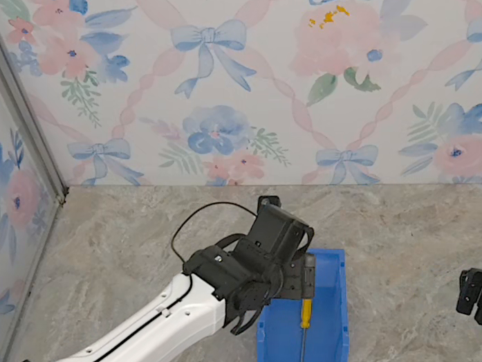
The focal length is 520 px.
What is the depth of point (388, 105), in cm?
108.9
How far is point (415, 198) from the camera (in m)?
1.212
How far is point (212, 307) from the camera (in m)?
0.536
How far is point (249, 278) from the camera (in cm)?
56.6
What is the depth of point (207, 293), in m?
0.545
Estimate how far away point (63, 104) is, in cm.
107.9
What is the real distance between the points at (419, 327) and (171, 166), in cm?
66.1
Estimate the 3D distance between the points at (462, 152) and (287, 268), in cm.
65.5
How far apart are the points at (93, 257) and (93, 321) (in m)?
0.157
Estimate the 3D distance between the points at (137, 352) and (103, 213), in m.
0.773
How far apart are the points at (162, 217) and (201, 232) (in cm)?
10.2
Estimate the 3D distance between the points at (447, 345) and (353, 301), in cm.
19.5
